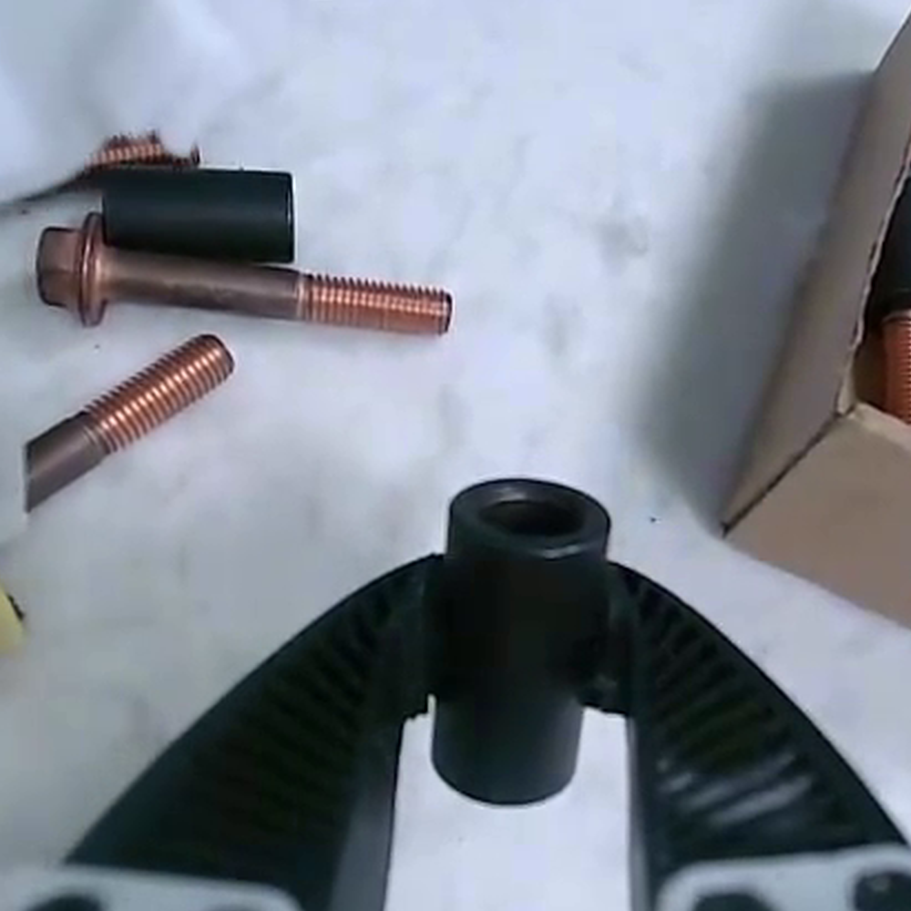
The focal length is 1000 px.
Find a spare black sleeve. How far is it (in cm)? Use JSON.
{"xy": [196, 213], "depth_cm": 18.4}
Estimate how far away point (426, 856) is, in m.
0.155
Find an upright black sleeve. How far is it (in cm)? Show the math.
Pixel: (519, 621)
Opposite edges: (528, 479), (528, 803)
Size in the image = 803 − 479 = 324 px
True size ≈ 4.2 cm
Depth = focal length × true size / size in the image = 1000 × 4.2 / 324 = 13.0 cm
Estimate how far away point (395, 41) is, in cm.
24.4
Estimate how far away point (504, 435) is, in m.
0.195
